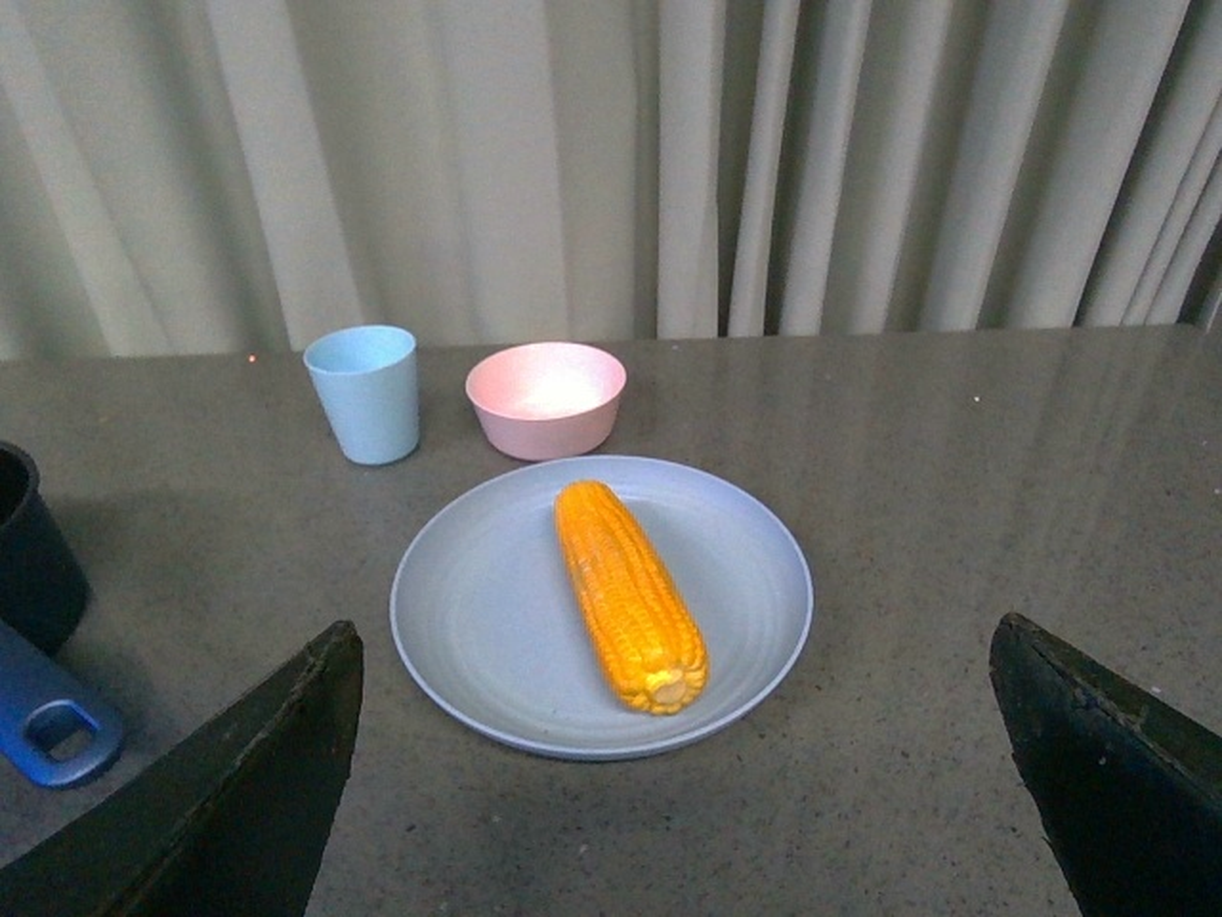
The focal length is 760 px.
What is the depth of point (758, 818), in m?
0.322
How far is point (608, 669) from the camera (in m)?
0.352
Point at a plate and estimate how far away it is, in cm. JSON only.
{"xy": [485, 619], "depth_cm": 41.5}
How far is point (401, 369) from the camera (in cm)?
52.2
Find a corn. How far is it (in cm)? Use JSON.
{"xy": [646, 639], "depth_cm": 34.7}
